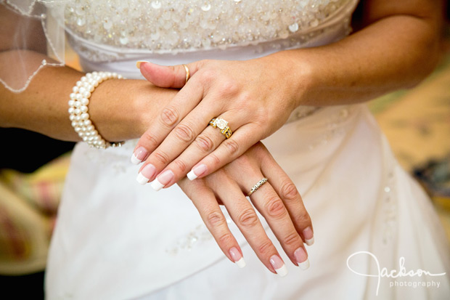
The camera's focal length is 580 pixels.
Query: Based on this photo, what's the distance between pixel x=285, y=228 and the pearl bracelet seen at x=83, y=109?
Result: 215 mm
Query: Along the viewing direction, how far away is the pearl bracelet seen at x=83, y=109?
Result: 533 mm
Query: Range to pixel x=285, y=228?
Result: 493 mm
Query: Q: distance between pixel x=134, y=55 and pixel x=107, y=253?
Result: 210 mm
